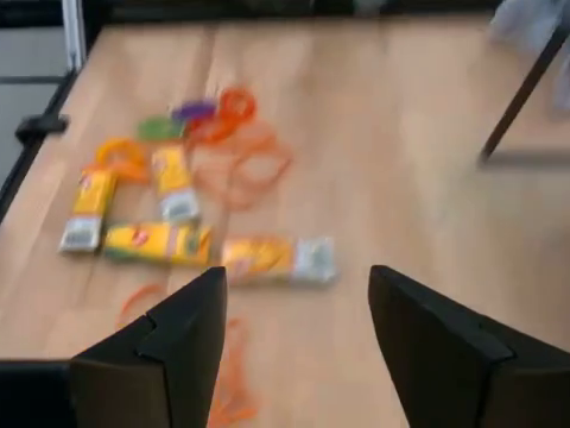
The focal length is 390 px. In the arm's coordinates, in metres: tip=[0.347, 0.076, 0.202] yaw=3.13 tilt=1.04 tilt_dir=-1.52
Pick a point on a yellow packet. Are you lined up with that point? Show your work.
Yellow packet: at (171, 243)
Spot straight below the gripper: (302, 426)
Error right in the image ≈ -0.105 m
Error up in the image ≈ 0.140 m
Image right, in the arm's axes = (cos(yaw), sin(yaw)) = (cos(3.13), sin(3.13)) = (-1.000, 0.012)
Image up, in the arm's axes = (-sin(yaw), cos(yaw)) = (-0.012, -1.000)
Move = error right × image right + error up × image up = -0.105 × (-1.000, 0.012) + 0.140 × (-0.012, -1.000) = (0.103, -0.141) m
Target = tip + move = (0.347, 0.076) + (0.103, -0.141) = (0.450, -0.065) m
Length of the move = √(0.103² + (-0.141)²) = 0.175 m
Lined up (within 0.02 m)? 0.175 ≥ 0.02, so no
